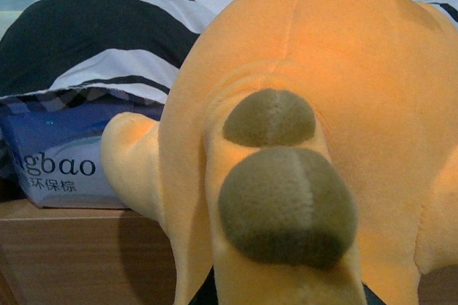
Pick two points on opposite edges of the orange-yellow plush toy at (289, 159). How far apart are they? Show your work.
Real span ~ 11.6 cm
Endpoints: (189, 54), (416, 293)
Apparent span = sqrt((416 - 189)**2 + (293 - 54)**2) = 330 px
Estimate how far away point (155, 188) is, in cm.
13.0
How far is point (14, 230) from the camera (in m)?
0.256
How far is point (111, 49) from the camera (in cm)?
21.3
